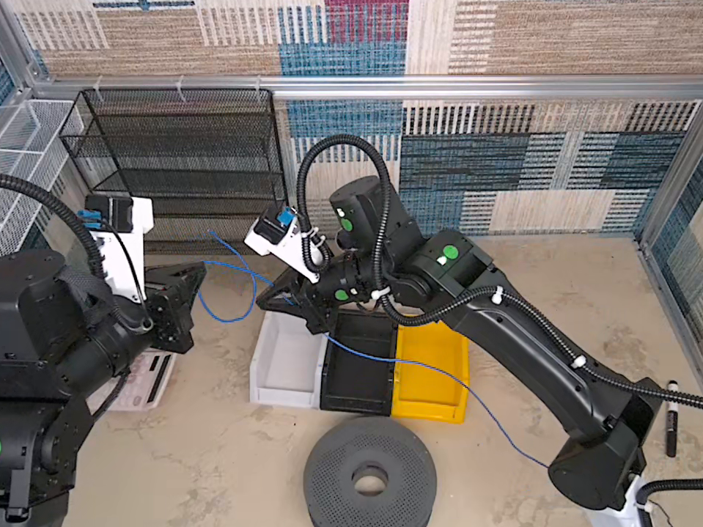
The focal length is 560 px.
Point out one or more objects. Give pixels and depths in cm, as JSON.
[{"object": "grey filament spool", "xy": [352, 523], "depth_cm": 78.4}]
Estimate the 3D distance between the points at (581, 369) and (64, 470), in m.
0.434
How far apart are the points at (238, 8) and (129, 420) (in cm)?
70.6
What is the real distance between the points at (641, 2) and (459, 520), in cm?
87.1
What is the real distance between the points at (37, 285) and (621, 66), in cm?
99.8
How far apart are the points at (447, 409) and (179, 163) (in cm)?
70.7
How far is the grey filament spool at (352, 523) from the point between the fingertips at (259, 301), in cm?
34.5
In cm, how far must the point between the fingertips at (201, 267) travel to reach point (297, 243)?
10.4
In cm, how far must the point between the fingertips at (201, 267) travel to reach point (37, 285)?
21.3
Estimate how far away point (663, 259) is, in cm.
124.1
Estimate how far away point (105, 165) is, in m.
1.106
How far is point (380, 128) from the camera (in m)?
1.074
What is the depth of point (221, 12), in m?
0.883
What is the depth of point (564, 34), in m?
0.937
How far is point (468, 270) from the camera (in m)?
0.540
